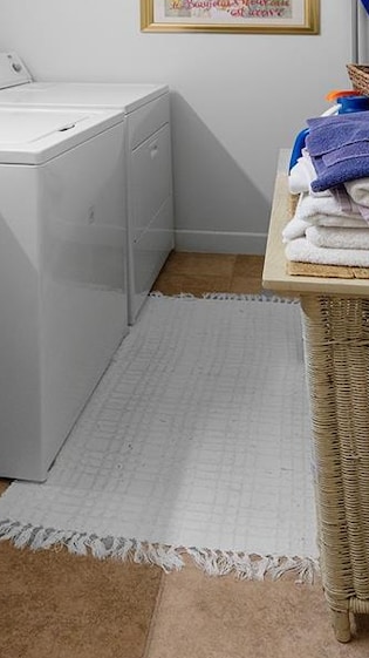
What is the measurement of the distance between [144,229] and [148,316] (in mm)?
357

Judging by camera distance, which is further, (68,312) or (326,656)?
(68,312)

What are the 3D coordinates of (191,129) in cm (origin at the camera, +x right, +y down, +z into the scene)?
(3, -94, 416)

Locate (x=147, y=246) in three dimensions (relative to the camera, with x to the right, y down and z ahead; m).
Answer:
(-0.15, -0.33, 3.54)

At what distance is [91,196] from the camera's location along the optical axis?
2.52 meters

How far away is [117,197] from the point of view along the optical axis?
2921 mm

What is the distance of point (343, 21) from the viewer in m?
3.95

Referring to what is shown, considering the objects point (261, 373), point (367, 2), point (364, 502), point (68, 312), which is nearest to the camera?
point (364, 502)

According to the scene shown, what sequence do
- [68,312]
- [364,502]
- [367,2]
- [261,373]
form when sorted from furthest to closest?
1. [367,2]
2. [261,373]
3. [68,312]
4. [364,502]

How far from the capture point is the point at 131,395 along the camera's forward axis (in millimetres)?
2630

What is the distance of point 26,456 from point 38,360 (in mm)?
248

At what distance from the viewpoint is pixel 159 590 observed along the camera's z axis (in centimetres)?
169

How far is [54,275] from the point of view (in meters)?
2.16

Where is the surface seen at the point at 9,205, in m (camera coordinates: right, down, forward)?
(-0.41, -0.29, 2.03)

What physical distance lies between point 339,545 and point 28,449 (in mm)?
909

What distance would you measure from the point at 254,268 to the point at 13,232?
2.16 metres

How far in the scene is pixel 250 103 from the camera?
4.08 meters

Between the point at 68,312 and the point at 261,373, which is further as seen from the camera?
the point at 261,373

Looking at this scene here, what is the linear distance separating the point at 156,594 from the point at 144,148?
213 centimetres

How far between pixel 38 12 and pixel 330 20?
4.46 feet

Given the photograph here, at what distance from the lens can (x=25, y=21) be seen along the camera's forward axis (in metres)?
4.15

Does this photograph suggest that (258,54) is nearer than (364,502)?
No

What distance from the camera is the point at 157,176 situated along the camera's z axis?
3725 mm
